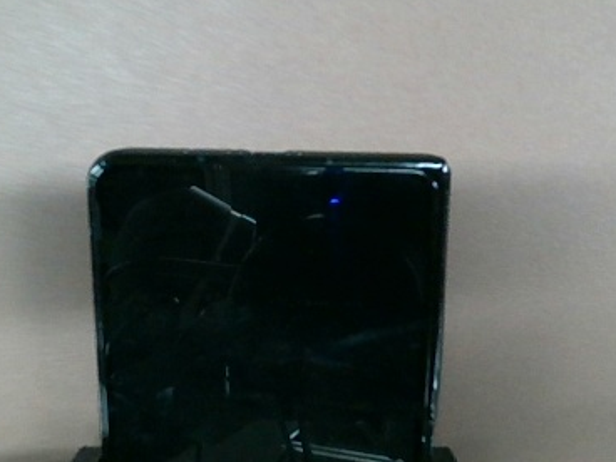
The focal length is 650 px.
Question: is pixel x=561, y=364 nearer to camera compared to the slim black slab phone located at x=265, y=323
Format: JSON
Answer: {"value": false}

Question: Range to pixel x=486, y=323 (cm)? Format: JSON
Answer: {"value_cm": 17.2}

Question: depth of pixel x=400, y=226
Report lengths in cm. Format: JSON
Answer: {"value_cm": 12.2}

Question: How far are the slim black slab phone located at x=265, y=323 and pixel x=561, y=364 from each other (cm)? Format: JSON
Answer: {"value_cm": 9.3}

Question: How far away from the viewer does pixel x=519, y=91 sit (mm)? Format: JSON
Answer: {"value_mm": 165}

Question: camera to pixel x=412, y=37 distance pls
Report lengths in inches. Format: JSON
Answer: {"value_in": 6.3}

